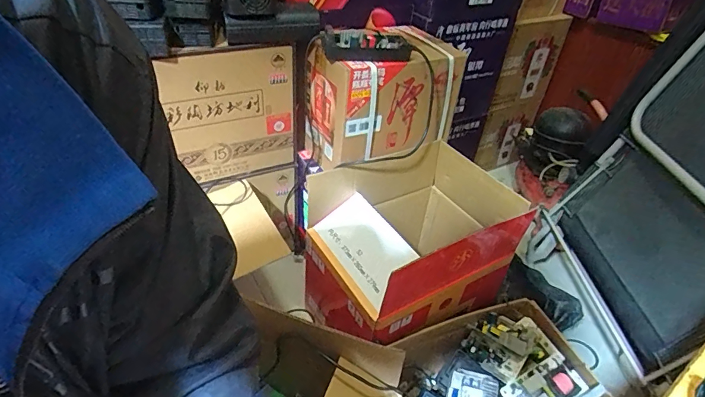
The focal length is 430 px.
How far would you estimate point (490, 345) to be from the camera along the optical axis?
33.41 inches

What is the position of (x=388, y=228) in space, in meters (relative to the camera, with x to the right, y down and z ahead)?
(0.073, 0.061, 0.869)

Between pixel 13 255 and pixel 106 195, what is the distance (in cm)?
4.5

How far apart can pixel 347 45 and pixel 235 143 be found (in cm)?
32.8

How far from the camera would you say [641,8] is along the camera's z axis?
1.166 metres

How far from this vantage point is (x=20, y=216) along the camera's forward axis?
7.48 inches

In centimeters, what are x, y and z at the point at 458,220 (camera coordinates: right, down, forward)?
(26.5, 5.6, 106.4)

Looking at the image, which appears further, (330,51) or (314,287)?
(314,287)

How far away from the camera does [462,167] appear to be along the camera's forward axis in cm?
98.3

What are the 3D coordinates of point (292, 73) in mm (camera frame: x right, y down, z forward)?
(-129, -270, 922)

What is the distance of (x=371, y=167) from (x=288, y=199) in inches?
11.10

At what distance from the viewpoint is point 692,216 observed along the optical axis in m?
0.763

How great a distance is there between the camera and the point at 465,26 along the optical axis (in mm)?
1064

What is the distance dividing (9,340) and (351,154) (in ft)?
2.564

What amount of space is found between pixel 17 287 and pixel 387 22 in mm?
964

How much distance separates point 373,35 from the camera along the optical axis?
2.810 feet

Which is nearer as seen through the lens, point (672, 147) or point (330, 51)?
point (330, 51)

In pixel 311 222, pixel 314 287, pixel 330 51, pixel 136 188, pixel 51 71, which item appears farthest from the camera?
pixel 314 287

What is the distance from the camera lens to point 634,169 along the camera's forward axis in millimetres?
911

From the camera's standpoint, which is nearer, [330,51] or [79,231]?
[79,231]

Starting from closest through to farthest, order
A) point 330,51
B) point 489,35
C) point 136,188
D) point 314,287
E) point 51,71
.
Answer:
point 51,71
point 136,188
point 330,51
point 314,287
point 489,35

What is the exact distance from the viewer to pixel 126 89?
0.752 ft

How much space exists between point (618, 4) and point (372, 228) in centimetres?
99.7
